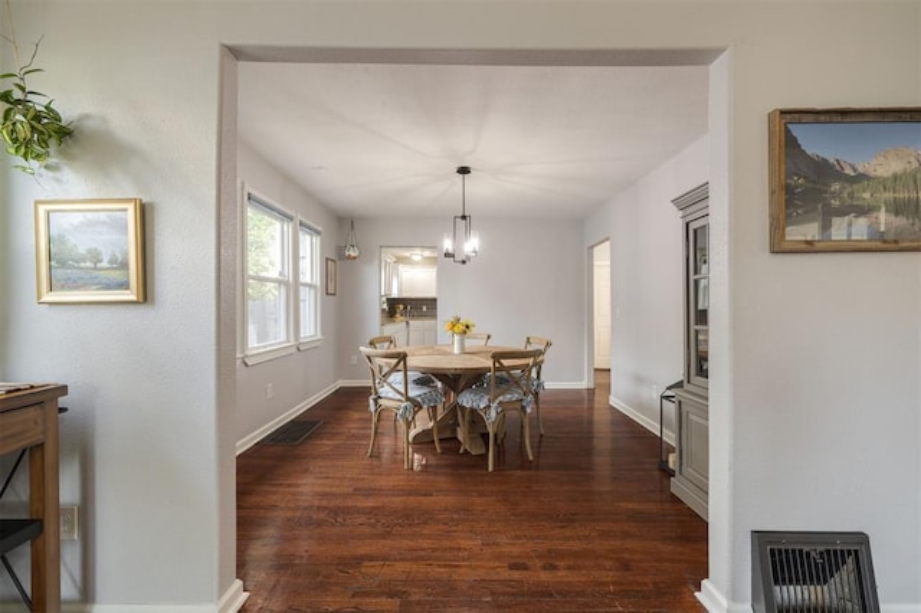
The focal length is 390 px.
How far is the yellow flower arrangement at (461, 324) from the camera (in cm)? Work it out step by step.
Edges: (445, 325), (475, 325)
Physical span ≈ 27.3 cm
Apparent span = 475 - 445 = 30 px
Depth = focal length × physical span / apparent span = 390 × 27.3 / 30 = 354.9 cm
